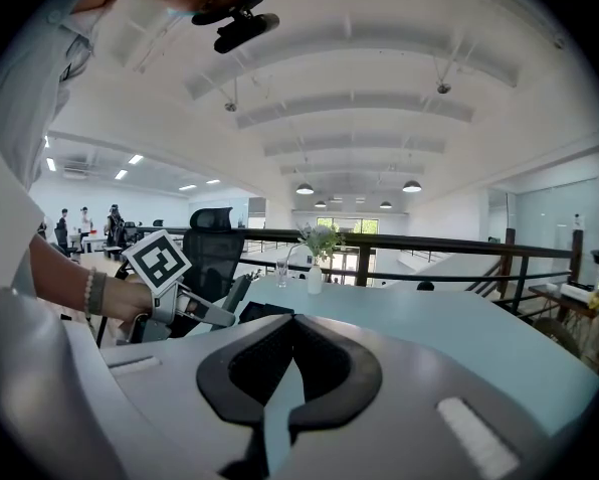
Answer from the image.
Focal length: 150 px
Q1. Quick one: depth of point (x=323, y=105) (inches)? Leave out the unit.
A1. 102

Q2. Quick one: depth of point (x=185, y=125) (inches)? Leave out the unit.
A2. 87

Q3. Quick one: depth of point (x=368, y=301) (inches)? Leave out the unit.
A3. 22

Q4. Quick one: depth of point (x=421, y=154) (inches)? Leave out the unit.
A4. 134

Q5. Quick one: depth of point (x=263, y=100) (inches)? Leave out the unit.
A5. 97

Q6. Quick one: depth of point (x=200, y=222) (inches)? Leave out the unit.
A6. 35

